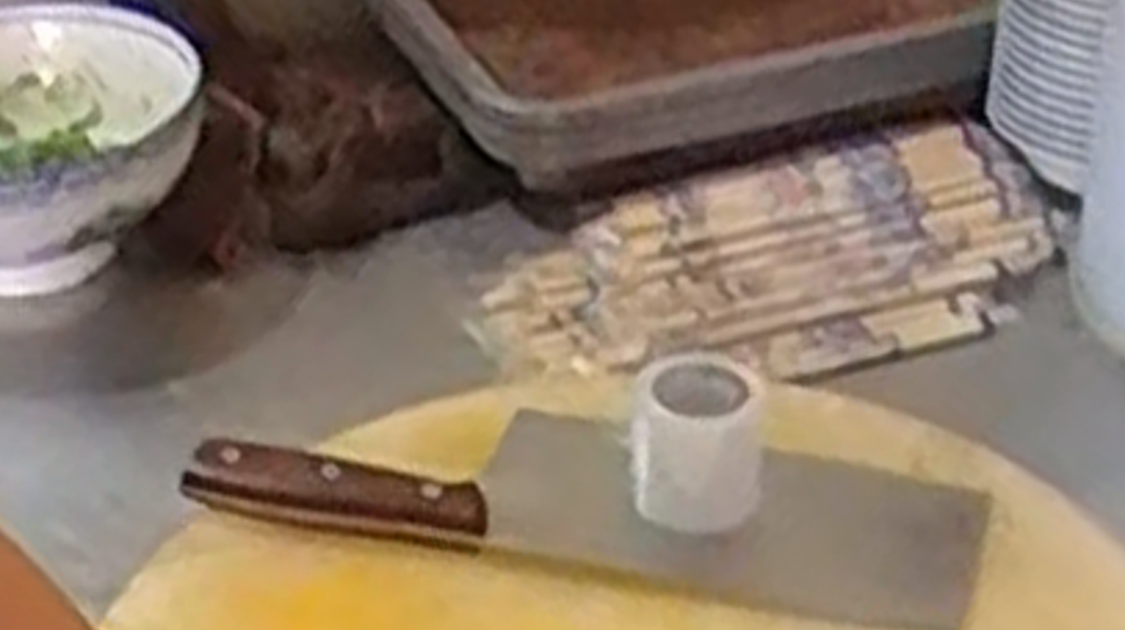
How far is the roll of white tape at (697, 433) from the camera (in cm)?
87.2
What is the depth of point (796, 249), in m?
1.104
